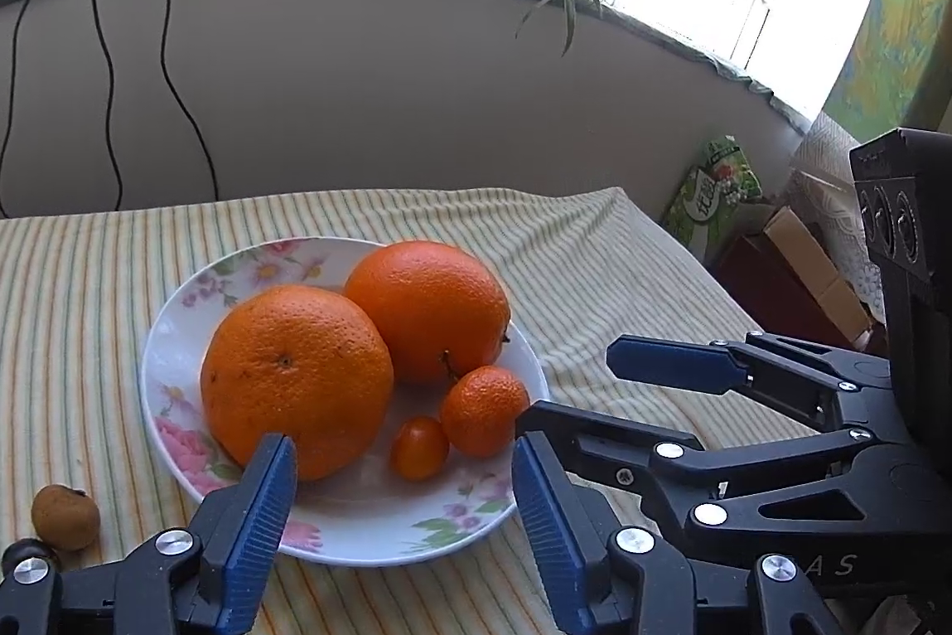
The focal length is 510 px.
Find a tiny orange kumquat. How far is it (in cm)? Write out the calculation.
Position in the image: (419, 447)
Edges: (405, 479), (435, 419)
Size in the image = √((435 − 405)² + (479 − 419)²) = 67 px
True size ≈ 2.7 cm
Distance from the camera = focal length × true size ÷ size in the image = 510 × 2.7 ÷ 67 = 20.6 cm
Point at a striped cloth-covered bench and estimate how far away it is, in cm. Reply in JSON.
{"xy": [1, 341], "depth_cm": 20.4}
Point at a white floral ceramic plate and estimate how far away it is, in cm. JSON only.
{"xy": [332, 545], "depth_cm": 15.7}
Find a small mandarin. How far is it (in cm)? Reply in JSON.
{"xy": [485, 409], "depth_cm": 19.1}
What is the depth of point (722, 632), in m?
0.06
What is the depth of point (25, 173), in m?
0.37
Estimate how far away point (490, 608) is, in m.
0.17
